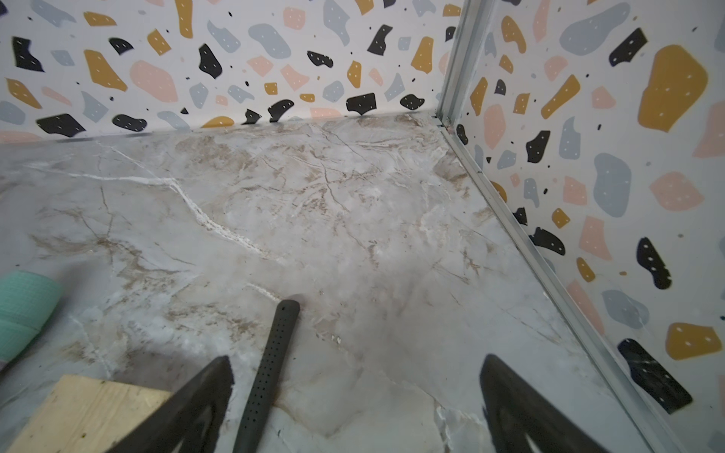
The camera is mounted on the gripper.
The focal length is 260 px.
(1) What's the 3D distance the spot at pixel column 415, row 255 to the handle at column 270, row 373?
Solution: Around 6.8 inches.
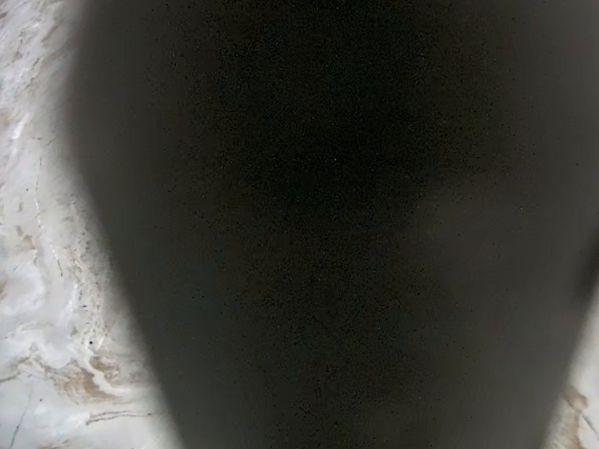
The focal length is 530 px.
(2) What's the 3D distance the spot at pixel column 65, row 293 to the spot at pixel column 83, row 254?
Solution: Around 1.0 inches.
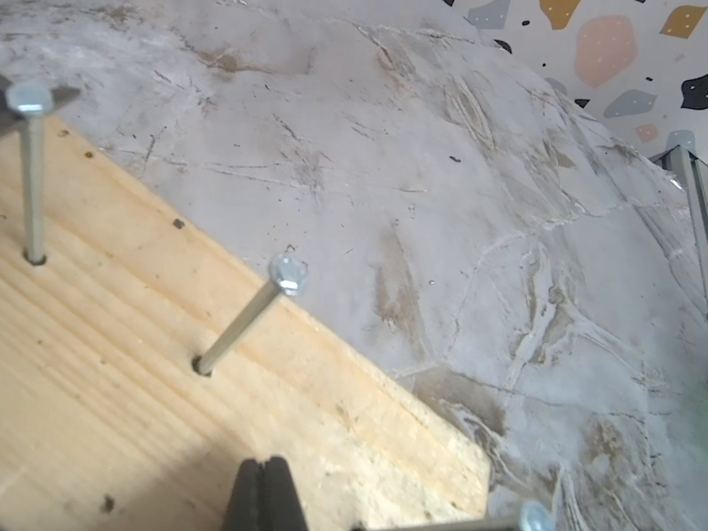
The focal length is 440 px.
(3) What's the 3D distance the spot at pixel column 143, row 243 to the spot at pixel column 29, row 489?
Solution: Around 2.2 inches.
